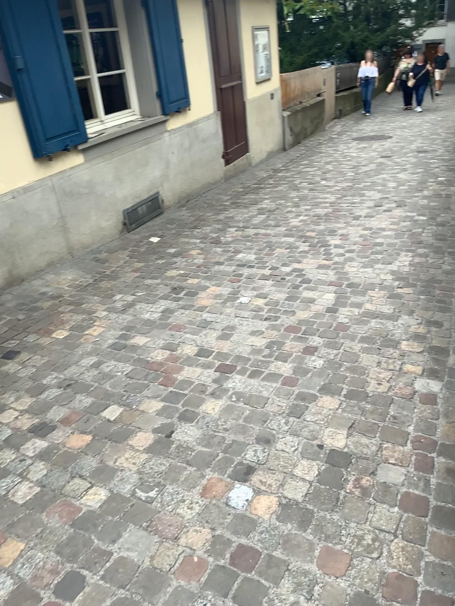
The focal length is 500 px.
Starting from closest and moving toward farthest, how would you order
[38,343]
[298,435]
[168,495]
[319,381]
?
[168,495] < [298,435] < [319,381] < [38,343]

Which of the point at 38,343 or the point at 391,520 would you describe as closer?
the point at 391,520

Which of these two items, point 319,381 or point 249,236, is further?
point 249,236

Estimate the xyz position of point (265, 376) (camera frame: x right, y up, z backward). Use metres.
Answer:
(0.19, -0.39, -2.43)

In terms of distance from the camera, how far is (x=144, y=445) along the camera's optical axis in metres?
2.06

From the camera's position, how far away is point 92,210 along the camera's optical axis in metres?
4.48

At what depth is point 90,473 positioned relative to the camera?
193cm

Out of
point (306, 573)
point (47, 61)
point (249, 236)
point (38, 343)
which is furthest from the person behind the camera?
point (249, 236)

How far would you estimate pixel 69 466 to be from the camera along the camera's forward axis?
1.98 m

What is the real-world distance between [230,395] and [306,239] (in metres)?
2.32

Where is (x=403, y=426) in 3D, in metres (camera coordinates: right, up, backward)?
(0.71, -0.52, -2.03)

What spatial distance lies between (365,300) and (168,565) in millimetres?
2046

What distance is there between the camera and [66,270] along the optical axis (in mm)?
3992

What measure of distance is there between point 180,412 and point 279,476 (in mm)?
586

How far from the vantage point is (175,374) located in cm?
253

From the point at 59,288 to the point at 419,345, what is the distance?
246cm

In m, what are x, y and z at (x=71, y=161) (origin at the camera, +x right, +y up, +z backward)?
(-1.29, 1.12, -4.18)

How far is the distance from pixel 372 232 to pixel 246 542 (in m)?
3.32

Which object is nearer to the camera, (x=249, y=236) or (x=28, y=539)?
(x=28, y=539)

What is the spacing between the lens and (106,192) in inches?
181

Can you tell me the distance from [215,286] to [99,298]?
0.80 metres

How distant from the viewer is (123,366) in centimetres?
262

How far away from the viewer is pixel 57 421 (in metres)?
2.25
